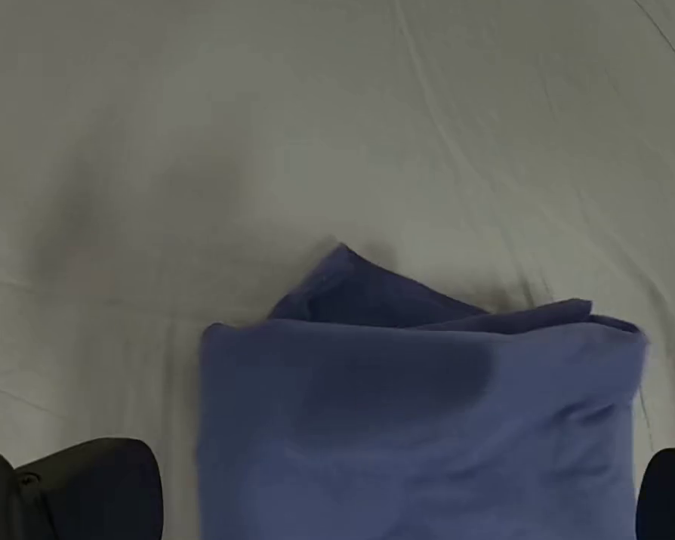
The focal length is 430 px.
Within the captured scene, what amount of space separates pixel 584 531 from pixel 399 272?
0.181 meters

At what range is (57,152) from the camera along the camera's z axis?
239mm

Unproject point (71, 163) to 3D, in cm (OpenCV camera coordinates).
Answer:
(-17.3, -6.4, 23.9)

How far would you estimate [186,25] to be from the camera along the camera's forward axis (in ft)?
0.980

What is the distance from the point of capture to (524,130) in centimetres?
31.4

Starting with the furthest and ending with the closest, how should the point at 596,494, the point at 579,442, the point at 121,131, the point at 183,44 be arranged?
the point at 183,44
the point at 121,131
the point at 579,442
the point at 596,494

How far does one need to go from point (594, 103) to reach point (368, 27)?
0.238 meters

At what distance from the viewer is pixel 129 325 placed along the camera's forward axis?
0.693ft

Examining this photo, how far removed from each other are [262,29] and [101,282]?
9.02 inches

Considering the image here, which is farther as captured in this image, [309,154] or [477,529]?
[309,154]

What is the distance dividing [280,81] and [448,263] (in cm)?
17.6

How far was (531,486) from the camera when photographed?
18.1 centimetres

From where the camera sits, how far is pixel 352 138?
28.0 centimetres

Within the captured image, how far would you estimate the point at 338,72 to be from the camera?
0.994ft

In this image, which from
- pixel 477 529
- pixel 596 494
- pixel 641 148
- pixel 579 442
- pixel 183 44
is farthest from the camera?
pixel 641 148

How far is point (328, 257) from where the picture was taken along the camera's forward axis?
0.242m

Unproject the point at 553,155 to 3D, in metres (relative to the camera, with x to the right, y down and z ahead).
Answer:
(0.174, -0.093, 0.309)

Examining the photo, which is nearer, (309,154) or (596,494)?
(596,494)

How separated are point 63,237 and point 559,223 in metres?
0.328

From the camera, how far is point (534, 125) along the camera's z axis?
1.047ft

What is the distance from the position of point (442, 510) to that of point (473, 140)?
0.250 m

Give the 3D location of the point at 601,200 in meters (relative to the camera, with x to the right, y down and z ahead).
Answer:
(0.213, -0.056, 0.300)

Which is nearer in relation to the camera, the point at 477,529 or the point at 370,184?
the point at 477,529
